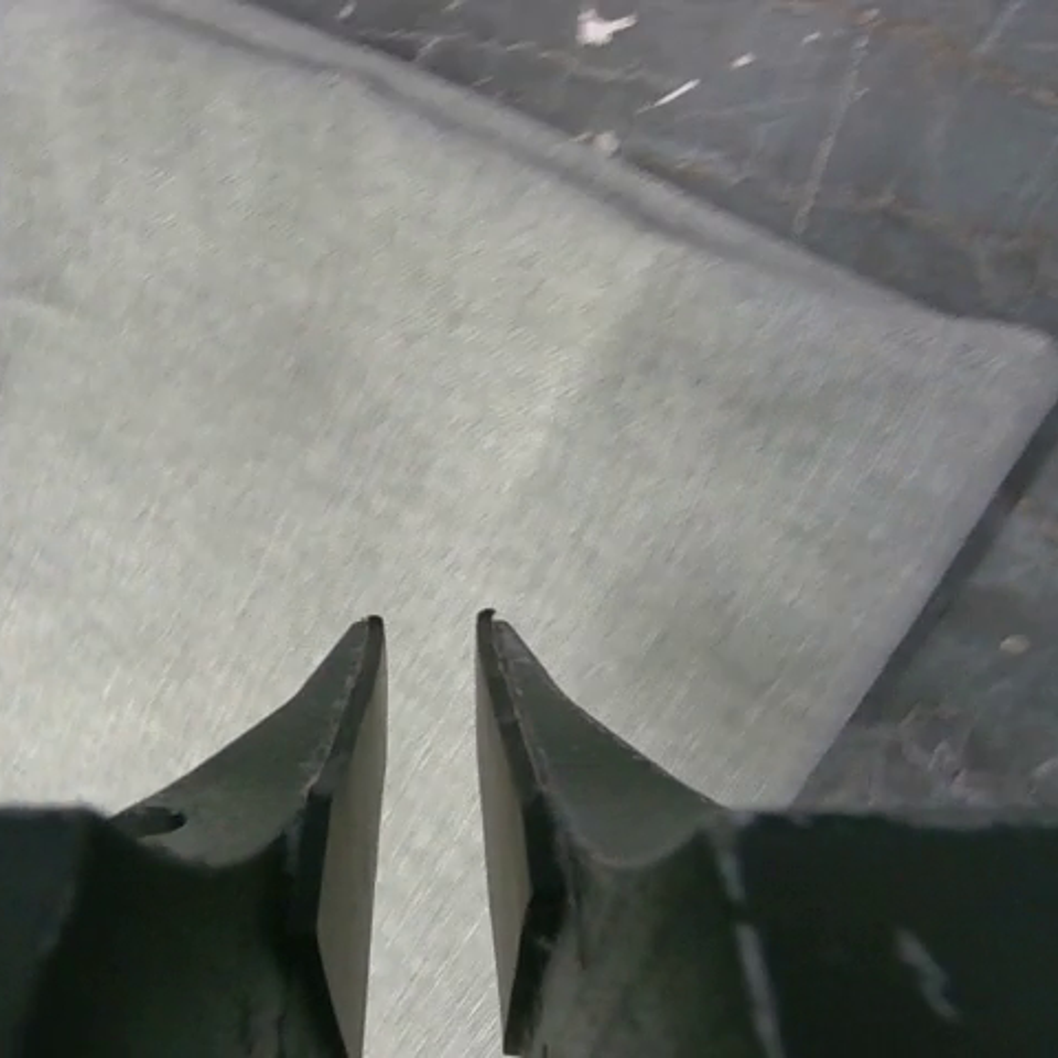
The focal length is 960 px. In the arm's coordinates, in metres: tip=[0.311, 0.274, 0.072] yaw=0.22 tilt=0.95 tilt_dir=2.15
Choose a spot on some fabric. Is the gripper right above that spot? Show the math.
Fabric: pixel (395, 375)
Spot straight below the gripper: (558, 605)
Error right in the image ≈ -0.039 m
Error up in the image ≈ 0.052 m
Image right, in the arm's axes = (cos(yaw), sin(yaw)) = (cos(0.22), sin(0.22)) = (0.976, 0.218)
Image up, in the arm's axes = (-sin(yaw), cos(yaw)) = (-0.218, 0.976)
Move = error right × image right + error up × image up = -0.039 × (0.976, 0.218) + 0.052 × (-0.218, 0.976) = (-0.049, 0.042) m
New position = tip + move = (0.311, 0.274) + (-0.049, 0.042) = (0.262, 0.316) m
Length of the move = √((-0.049)² + 0.042²) = 0.065 m
Lined up (within 0.02 m)? 0.065 ≥ 0.02, so no
